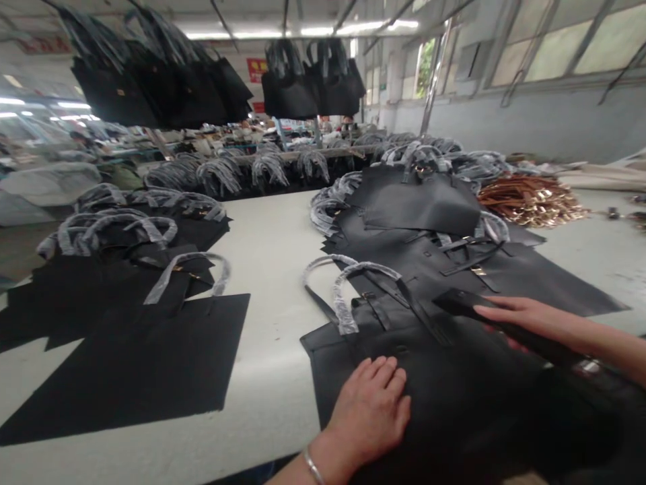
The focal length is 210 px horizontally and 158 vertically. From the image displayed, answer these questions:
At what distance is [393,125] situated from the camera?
19.840 ft

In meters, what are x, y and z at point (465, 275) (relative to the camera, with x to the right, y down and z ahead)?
(0.359, 0.110, 0.508)

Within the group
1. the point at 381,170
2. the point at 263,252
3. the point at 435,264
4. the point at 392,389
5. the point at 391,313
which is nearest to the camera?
the point at 392,389

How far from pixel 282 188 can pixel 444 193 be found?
3.350 ft

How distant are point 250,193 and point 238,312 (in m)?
1.106

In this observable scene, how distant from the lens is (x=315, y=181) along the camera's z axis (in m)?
1.544

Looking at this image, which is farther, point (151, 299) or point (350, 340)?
point (151, 299)

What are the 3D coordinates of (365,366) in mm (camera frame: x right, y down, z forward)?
(70, 270, 337)

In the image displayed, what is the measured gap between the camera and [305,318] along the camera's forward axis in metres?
0.457

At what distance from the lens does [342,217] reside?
0.765 meters

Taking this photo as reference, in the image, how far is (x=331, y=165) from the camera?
1840 mm

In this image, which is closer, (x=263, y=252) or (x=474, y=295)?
(x=474, y=295)

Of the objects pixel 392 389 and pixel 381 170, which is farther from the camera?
pixel 381 170

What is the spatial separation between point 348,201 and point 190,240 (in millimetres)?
602

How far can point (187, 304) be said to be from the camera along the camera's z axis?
534 mm

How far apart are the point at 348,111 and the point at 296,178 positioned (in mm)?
862

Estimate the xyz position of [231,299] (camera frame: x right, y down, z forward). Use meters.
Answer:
(-0.228, 0.189, 0.542)

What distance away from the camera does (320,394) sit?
1.086ft

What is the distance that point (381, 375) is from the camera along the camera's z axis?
12.11 inches

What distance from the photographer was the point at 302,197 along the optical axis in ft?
4.461

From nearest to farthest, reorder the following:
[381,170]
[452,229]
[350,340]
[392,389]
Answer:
[392,389] → [350,340] → [452,229] → [381,170]

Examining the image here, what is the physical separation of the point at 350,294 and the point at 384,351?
0.572 feet

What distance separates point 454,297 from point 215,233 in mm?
834
